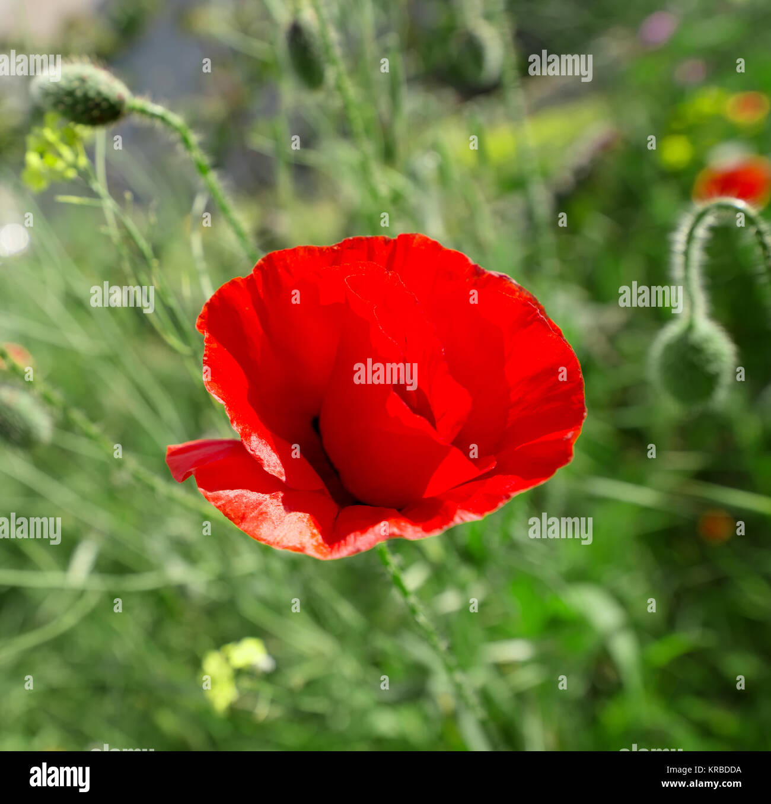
[request] Estimate the camera's range to the flower stem at (433, 636). Tell me briefly.
[reply] Roughly 0.19 m.
[request] Grasp planning: width of the red poppy flower at (379, 396)? Tell me briefly.
[reply] Looks like 0.07 m.
[request] Depth reading at the curved bud stem at (199, 167)? Answer in a sentence.
[reply] It's roughly 0.21 m from the lens.
